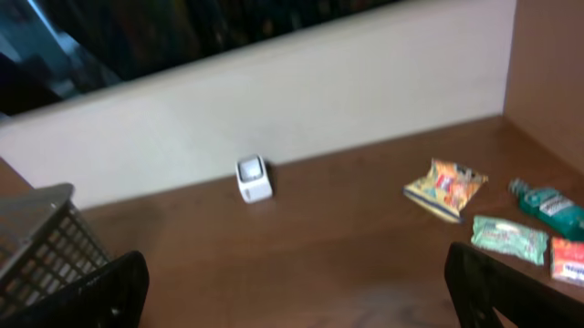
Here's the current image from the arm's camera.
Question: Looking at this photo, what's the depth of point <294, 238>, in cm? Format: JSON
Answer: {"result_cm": 74.5}

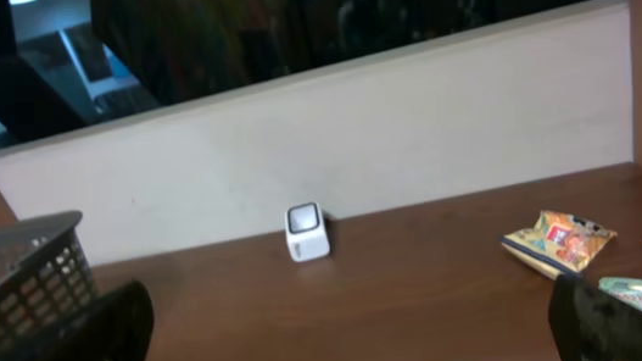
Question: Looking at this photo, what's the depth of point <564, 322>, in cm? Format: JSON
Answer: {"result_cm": 8.6}

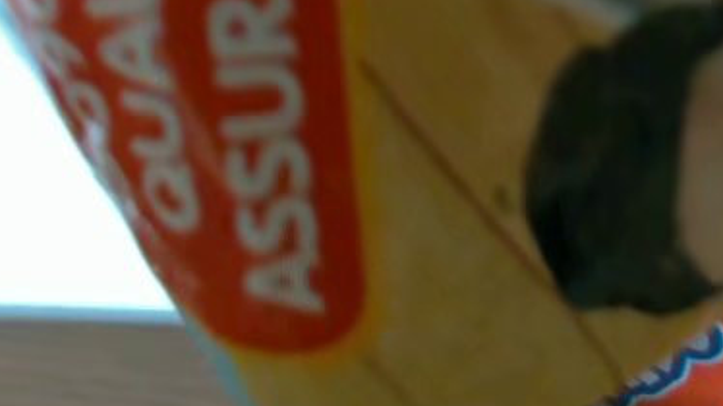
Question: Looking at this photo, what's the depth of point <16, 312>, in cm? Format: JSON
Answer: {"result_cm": 29.4}

